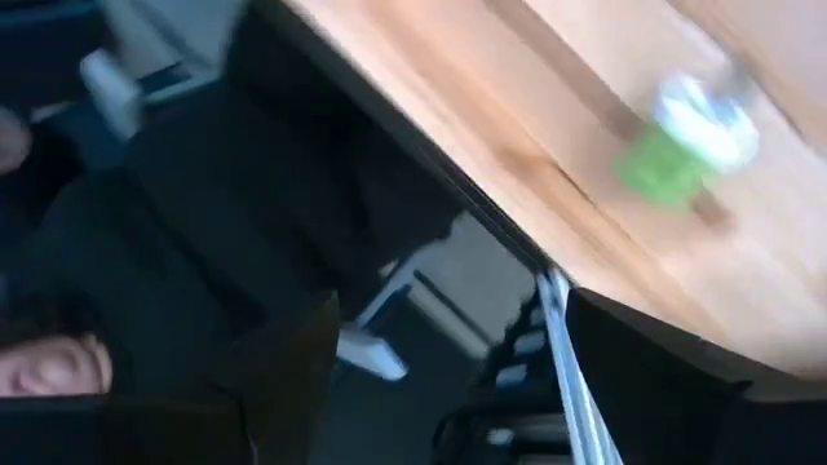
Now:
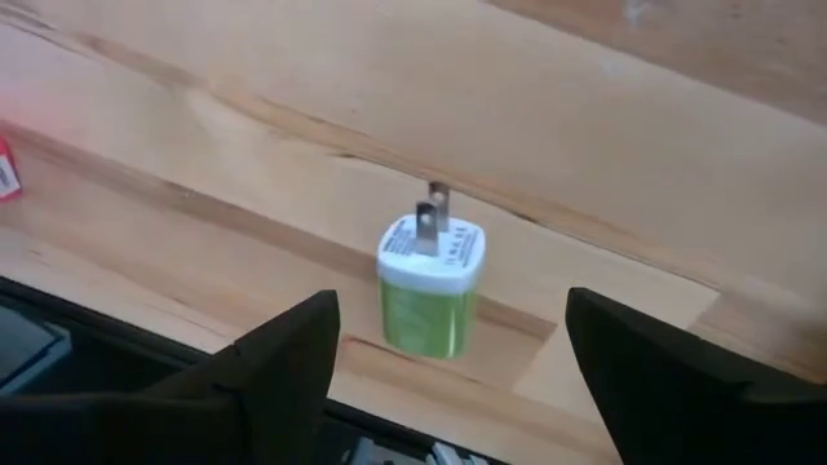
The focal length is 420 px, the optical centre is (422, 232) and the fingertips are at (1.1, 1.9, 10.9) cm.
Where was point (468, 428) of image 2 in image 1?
[593, 271]
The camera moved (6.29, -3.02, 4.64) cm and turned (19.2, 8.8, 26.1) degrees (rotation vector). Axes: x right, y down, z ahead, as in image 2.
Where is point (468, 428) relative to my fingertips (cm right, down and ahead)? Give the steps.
In image 1: (593, 271)
Lens distortion: small
Corrected for the turn = (593, 271) rotated by (-19.2, -8.8, -26.1) degrees = (562, 343)
Disparity in x = 562 − 468 = 94 px
Pixels from centre = 562 − 422 = 140 px
Depth = (focal length × move right − pixels from centre × move ahead) / disparity = (420 × 6.29 − 140 × 4.64) / 94 = (2641.8 − 649.6) / 94 = 1992.2 / 94 = 21.2 cm
Right of the camera = (x − centre x) × depth / focal length = (468 − 422) × 21.2 / 420 = 2.3 cm
Down from the camera = (y − centre y) × depth / focal length = (428 − 232) × 21.2 / 420 = 9.9 cm
From the fingertips = (right, down, depth) − fingertips = (2.3, 9.9, 21.2) − (1.1, 1.9, 10.9) = (1.2, 8.0, 10.3) cm
Would the fingertips close on that exact spot? no
